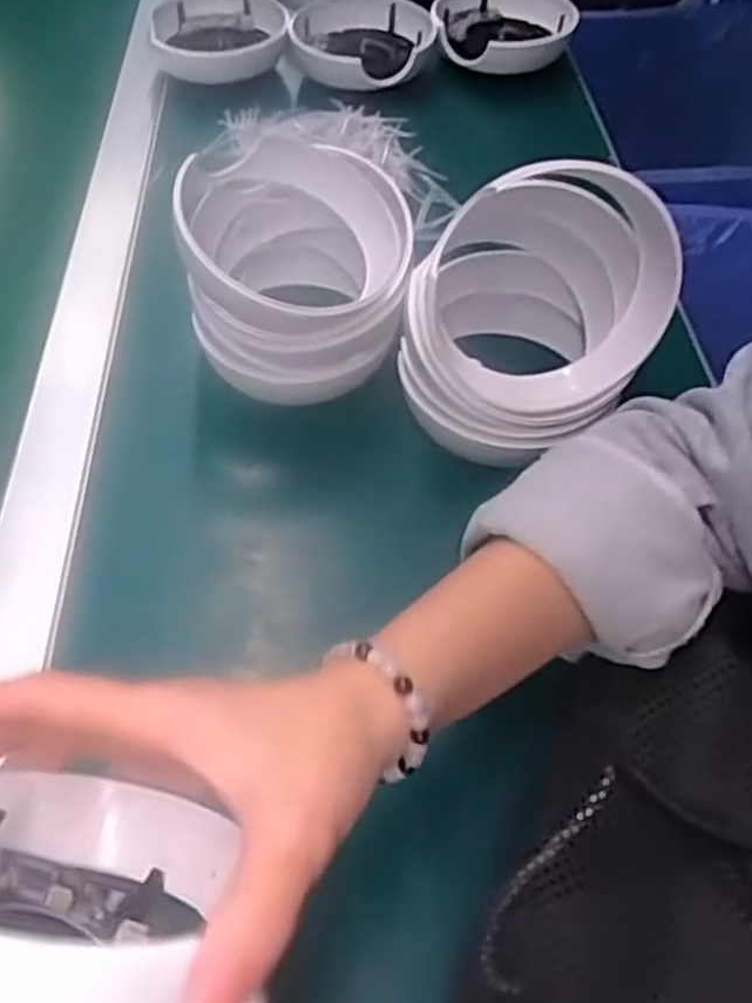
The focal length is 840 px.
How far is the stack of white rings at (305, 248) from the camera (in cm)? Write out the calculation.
Endpoints: (293, 134), (293, 405)
Physical span ≈ 15.2 cm
Span in the image = 405 - 134 = 271 px
Distance = focal length · physical span / span in the image = 840 · 15.2 / 271 = 47.1 cm
